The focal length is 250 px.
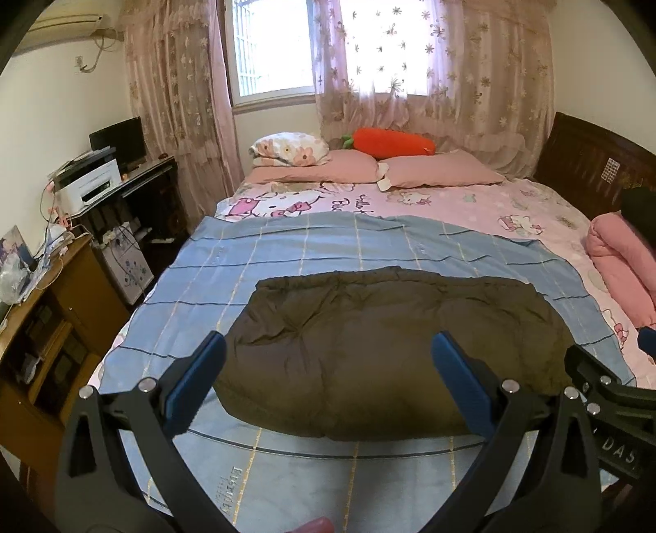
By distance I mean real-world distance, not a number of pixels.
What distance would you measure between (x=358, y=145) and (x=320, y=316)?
1180 mm

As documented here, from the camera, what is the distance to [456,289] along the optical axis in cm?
37.4

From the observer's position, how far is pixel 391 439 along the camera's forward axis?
277 millimetres

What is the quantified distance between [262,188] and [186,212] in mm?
945

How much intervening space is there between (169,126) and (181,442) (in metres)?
1.823

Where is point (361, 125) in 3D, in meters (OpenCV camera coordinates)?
(0.190, -0.789, 1.300)

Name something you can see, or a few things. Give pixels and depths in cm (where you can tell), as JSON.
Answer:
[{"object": "white printer", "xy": [88, 187]}, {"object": "bed", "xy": [471, 204], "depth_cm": 91.2}, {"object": "dark olive padded garment", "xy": [381, 349], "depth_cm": 30.1}, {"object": "dark desk", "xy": [139, 184], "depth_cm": 116.7}, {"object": "blue checked sheet", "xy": [286, 254], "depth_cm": 69.6}]

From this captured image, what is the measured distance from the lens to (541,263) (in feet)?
1.875

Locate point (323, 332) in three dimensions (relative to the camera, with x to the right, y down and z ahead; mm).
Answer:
(-7, 100, 346)

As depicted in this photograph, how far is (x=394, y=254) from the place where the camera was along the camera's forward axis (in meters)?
0.676

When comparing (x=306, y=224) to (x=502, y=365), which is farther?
(x=306, y=224)

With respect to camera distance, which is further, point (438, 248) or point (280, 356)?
point (438, 248)

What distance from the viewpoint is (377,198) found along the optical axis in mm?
997

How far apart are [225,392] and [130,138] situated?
1982 mm

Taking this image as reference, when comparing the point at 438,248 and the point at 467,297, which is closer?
the point at 467,297

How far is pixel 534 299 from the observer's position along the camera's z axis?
339mm

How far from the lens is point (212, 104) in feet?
3.976

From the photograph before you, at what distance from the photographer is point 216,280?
625 millimetres
